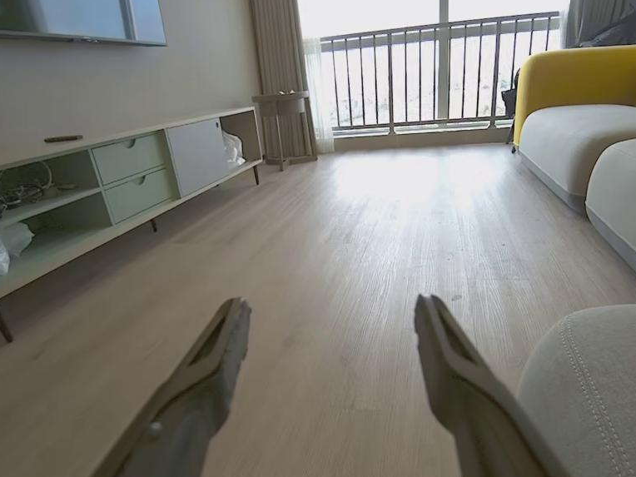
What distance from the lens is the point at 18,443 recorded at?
0.84 metres

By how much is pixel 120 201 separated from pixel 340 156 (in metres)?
1.99

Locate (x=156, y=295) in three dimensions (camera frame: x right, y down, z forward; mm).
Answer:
(-539, 191, 1385)

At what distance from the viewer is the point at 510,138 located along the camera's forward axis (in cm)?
303.3

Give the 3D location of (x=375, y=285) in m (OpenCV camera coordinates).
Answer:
(0.177, 0.147, 1.254)

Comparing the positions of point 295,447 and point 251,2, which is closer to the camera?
point 295,447

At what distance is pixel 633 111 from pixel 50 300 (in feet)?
7.71

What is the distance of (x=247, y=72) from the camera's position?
3209 millimetres

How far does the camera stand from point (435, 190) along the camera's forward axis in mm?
2118

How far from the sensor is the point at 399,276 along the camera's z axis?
1.29 meters

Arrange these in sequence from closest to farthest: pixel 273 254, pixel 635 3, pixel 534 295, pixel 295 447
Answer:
pixel 295 447
pixel 534 295
pixel 273 254
pixel 635 3

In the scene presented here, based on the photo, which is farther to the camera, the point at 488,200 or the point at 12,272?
the point at 488,200

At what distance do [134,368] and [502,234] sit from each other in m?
1.28

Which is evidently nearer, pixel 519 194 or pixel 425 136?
pixel 519 194

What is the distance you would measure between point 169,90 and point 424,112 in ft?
6.72

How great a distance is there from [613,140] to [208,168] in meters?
1.71

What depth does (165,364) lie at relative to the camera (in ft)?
3.34

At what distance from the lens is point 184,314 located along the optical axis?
1243 mm

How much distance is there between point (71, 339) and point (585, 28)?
3.45m

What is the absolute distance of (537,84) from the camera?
231.6cm

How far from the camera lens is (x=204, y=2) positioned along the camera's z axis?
8.746ft

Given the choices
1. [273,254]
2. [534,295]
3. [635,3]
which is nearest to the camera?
[534,295]

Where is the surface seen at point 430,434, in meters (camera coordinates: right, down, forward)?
(0.202, 0.351, 0.727)
